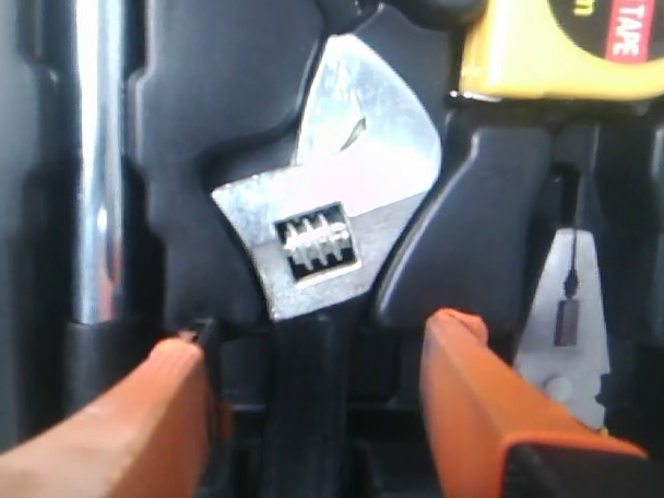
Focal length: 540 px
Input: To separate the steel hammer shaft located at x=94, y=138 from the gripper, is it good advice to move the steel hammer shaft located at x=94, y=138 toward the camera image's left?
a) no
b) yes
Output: b) yes
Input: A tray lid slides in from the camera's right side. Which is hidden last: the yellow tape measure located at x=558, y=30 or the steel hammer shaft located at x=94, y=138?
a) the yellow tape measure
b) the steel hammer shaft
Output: b) the steel hammer shaft
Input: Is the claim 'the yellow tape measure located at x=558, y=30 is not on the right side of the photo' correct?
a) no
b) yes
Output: a) no
